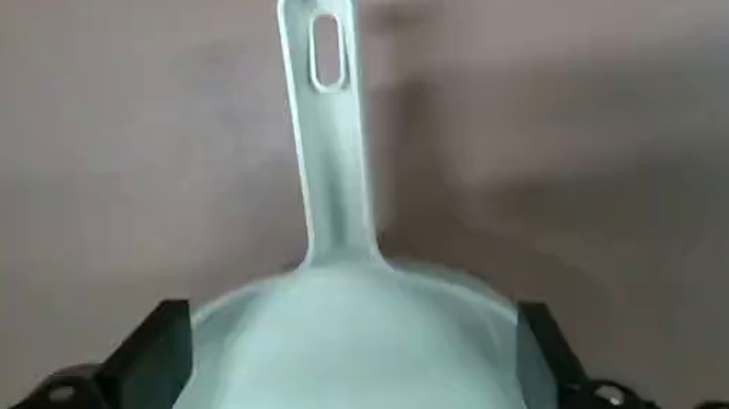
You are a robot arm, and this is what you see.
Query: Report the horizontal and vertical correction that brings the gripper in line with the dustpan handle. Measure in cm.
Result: 1.9 cm left; 4.0 cm up
